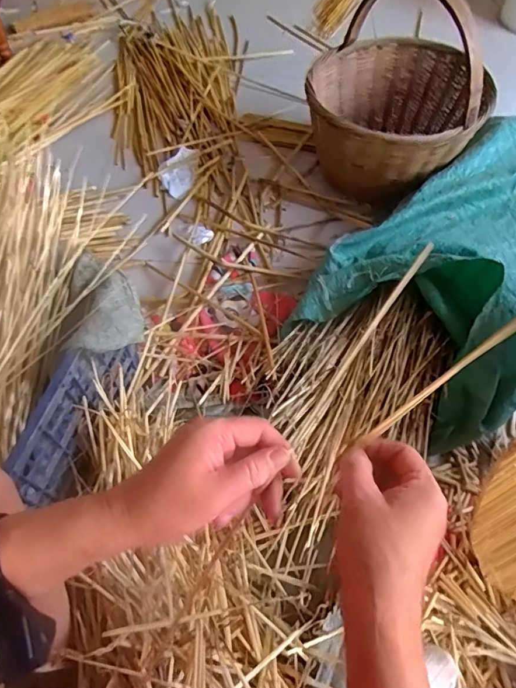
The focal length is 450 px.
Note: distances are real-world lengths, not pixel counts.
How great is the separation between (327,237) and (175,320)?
45.9cm

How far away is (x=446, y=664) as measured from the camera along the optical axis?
2.104 feet

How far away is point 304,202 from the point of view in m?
1.169

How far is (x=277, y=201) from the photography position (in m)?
1.165

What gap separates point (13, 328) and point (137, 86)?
3.517 ft

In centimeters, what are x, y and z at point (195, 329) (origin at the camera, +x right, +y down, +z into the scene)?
(-12.8, -3.0, 92.6)

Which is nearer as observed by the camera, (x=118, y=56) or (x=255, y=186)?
(x=255, y=186)

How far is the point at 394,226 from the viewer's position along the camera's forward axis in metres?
0.966

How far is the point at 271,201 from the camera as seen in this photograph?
3.813ft

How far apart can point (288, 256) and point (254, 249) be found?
85 millimetres

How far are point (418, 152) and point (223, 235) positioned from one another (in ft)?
1.560

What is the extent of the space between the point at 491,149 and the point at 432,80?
31.0 centimetres

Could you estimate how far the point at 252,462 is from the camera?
0.995 ft

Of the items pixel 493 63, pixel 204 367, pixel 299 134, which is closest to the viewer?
pixel 204 367

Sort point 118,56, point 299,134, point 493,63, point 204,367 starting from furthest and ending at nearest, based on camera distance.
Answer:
point 493,63 → point 118,56 → point 299,134 → point 204,367

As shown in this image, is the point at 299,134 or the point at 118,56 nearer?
the point at 299,134

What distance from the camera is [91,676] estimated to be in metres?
0.504

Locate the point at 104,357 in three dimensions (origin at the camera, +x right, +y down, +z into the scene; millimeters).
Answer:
(-242, 22, 713)

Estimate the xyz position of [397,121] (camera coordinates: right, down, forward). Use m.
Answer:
(0.401, -0.638, 1.284)

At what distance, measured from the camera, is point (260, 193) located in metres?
1.171

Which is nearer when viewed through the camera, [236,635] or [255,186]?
[236,635]

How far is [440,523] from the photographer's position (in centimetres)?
28.9

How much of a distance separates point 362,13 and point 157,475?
1138 mm
